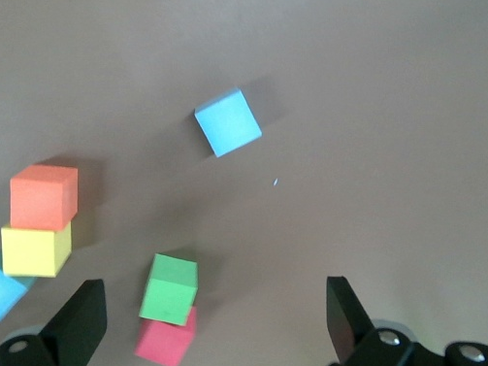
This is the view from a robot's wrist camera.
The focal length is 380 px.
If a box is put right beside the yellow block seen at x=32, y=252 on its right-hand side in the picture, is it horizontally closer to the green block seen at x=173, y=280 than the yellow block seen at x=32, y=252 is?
Yes

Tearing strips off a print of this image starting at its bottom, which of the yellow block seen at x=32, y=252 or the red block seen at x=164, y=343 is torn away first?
The red block

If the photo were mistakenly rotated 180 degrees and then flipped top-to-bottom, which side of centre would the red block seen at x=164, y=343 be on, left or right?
Right

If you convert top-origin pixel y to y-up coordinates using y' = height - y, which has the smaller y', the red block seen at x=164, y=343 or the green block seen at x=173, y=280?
The red block

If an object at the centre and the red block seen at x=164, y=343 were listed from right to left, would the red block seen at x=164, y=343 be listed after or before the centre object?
After

